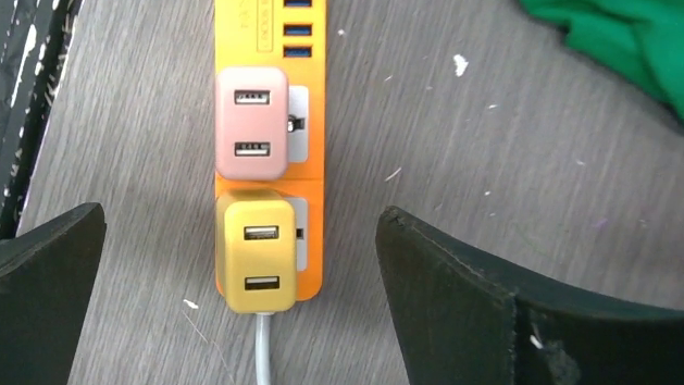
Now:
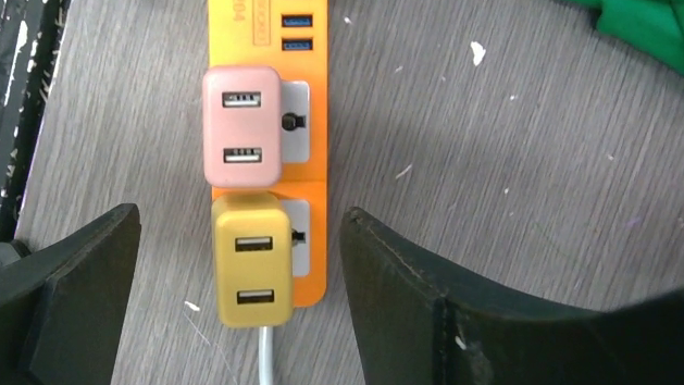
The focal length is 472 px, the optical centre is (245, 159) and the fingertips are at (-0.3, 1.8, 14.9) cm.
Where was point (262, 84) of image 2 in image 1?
[271, 83]
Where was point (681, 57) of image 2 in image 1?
[639, 72]
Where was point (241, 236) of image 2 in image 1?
[250, 224]
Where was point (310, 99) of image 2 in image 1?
[309, 103]
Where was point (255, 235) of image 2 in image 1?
[262, 224]
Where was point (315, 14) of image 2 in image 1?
[315, 24]
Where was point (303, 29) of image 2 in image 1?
[303, 38]
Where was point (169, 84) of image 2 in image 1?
[172, 88]
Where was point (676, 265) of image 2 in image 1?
[641, 263]
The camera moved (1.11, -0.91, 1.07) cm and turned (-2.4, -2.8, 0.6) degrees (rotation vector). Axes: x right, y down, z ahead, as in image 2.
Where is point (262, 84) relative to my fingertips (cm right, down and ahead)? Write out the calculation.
In image 1: (271, 83)
Lens distortion: small
Without the rotation = (271, 83) rotated by (2.4, 2.8, -0.6) degrees = (294, 62)
Parallax in x = 294 - 262 = 32 px
Pixels from centre = 294 - 245 = 49 px
Depth = (focal length * move right - pixels from centre * move ahead) / parallax = (472 * 1.11 - 49 * 1.07) / 32 = (523.92 - 52.43) / 32 = 471.49 / 32 = 14.7 cm
Right of the camera = (x - centre x) * depth / focal length = (262 - 245) * 14.7 / 472 = 0.5 cm
Down from the camera = (y - centre y) * depth / focal length = (84 - 159) * 14.7 / 472 = -2.3 cm
Offset = (right, down, depth) - fingertips = (0.5, -2.3, 14.7) - (-0.3, 1.8, 14.9) = (0.8, -4.1, -0.2) cm
Between the fingers? no
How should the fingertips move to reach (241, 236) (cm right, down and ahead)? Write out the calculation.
In image 1: (250, 224)
Lens distortion: small
Without the rotation = (250, 224) rotated by (2.4, 2.8, -0.6) degrees = (274, 204)
Parallax in x = 274 - 241 = 33 px
Pixels from centre = 274 - 245 = 29 px
Depth = (focal length * move right - pixels from centre * move ahead) / parallax = (472 * 1.11 - 29 * 1.07) / 33 = (523.92 - 31.03) / 33 = 492.89 / 33 = 14.9 cm
Right of the camera = (x - centre x) * depth / focal length = (241 - 245) * 14.9 / 472 = -0.1 cm
Down from the camera = (y - centre y) * depth / focal length = (236 - 159) * 14.9 / 472 = 2.4 cm
Offset = (right, down, depth) - fingertips = (-0.1, 2.4, 14.9) - (-0.3, 1.8, 14.9) = (0.2, 0.6, 0.0) cm
Between the fingers? yes
